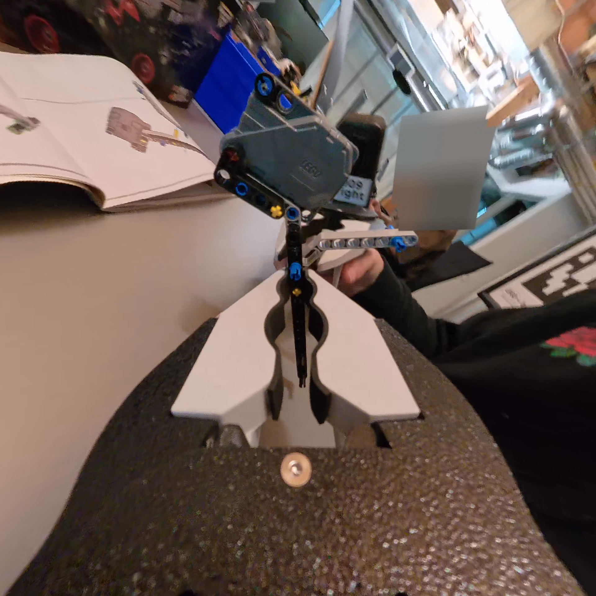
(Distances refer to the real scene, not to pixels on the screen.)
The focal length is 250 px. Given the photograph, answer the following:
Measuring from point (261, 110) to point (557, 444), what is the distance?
12.12 inches

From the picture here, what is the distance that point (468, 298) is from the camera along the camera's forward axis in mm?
3668

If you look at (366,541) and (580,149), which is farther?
(580,149)

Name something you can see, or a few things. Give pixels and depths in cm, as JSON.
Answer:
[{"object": "grey table", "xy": [97, 290], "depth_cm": 13.6}, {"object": "lego box", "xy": [97, 38], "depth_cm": 22.5}, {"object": "dark grey motor block", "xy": [287, 161], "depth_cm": 10.2}, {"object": "open instruction book", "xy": [80, 129], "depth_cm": 17.9}, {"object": "black beam", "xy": [298, 322], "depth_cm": 13.3}, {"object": "light grey angled beam", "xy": [364, 241], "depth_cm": 13.8}]

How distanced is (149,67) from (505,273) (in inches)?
178.41

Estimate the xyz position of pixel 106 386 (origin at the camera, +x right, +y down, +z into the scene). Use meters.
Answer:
(-0.088, 0.041, 0.115)

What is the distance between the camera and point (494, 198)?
15.148ft

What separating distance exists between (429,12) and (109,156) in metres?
5.65

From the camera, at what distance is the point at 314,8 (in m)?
4.58

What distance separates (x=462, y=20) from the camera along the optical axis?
133.91 inches

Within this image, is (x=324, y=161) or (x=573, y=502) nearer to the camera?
(x=324, y=161)

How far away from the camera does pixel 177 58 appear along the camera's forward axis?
0.30 meters

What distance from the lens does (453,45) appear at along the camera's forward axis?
3733mm

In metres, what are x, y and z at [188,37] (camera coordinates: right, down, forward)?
(-0.126, -0.298, 0.286)

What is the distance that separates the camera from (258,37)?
8.467 feet

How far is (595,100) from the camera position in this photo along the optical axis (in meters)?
2.66

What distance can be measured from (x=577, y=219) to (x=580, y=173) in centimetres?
73.1

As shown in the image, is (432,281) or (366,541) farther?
(432,281)
